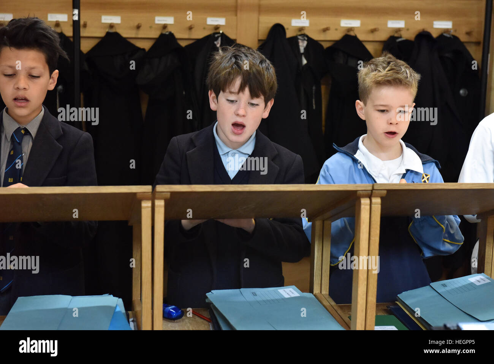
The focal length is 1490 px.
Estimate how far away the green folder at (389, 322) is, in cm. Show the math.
Opposite edges: (375, 325), (408, 329)
True size ≈ 6.4 cm
Size in the image = √((408 - 375)² + (329 - 325)²) = 33 px
Depth = focal length · true size / size in the image = 1490 · 6.4 / 33 = 289.0 cm
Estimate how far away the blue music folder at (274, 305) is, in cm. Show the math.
Opposite edges: (206, 294), (343, 329)
True size ≈ 27.3 cm
Size in the image = √((343 - 206)² + (329 - 294)²) = 141 px
Depth = focal length · true size / size in the image = 1490 · 27.3 / 141 = 288.5 cm
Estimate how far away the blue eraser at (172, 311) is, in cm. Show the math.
Opposite edges: (162, 312), (183, 312)
True size ≈ 4.1 cm
Size in the image = 183 - 162 = 21 px
Depth = focal length · true size / size in the image = 1490 · 4.1 / 21 = 290.9 cm
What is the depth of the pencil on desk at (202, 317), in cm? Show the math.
Opposite edges: (191, 311), (211, 321)
True size ≈ 4.4 cm
Size in the image = √((211 - 191)² + (321 - 311)²) = 22 px
Depth = focal length · true size / size in the image = 1490 · 4.4 / 22 = 298.0 cm
